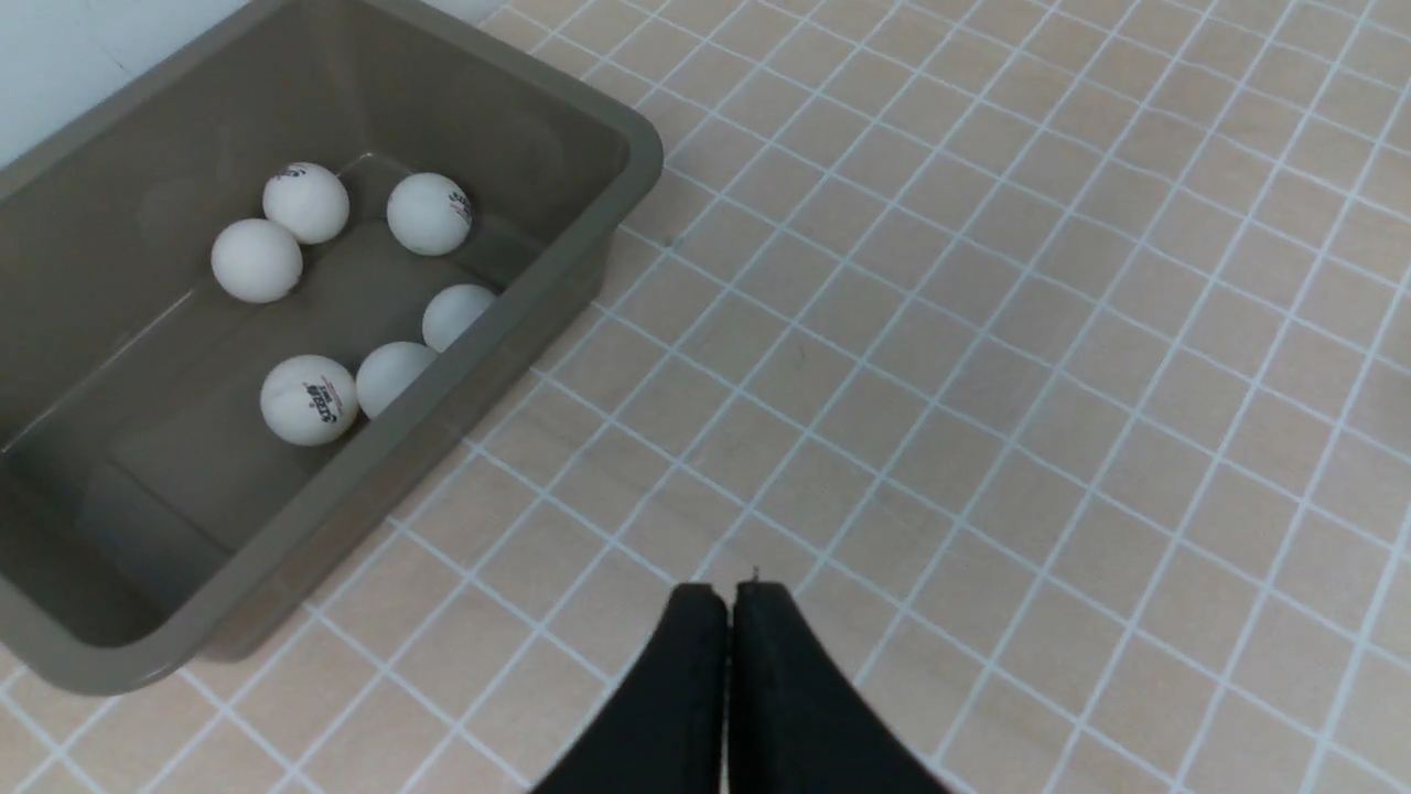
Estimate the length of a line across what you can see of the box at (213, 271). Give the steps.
Physical span ≈ 21.8 cm
Endpoints: (66, 126), (423, 479)
Apparent span = √((423 − 66)² + (479 − 126)²) = 502 px
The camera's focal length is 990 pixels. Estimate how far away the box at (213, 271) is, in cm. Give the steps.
Depth = focal length × physical span ÷ apparent span = 990 × 21.8 ÷ 502 = 43.0 cm
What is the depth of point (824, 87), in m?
0.609
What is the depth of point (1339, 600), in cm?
42.1
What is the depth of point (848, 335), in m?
0.498
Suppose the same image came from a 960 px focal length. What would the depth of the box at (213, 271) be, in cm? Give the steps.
Depth = focal length × physical span ÷ apparent span = 960 × 21.8 ÷ 502 = 41.7 cm
